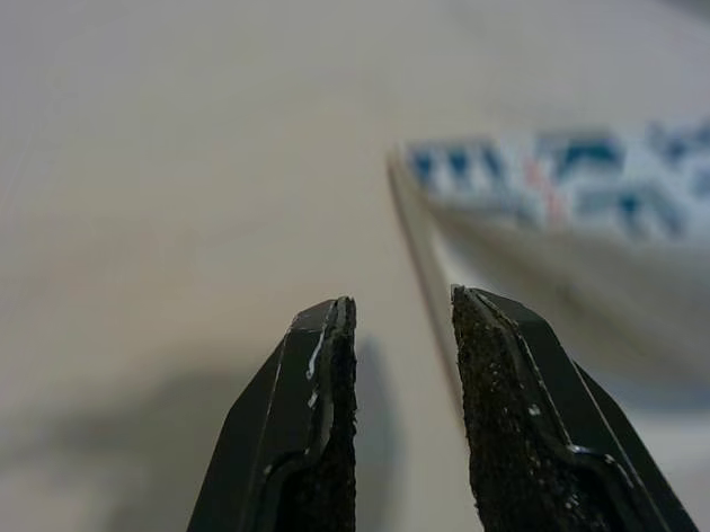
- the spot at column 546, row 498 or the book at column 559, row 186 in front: the spot at column 546, row 498
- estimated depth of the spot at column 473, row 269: 171 millimeters
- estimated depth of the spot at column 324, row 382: 71 millimeters
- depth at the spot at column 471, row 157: 200 millimeters
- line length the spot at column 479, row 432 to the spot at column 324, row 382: 34 millimeters
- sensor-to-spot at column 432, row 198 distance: 186 millimeters
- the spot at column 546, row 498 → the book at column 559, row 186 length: 165 millimeters
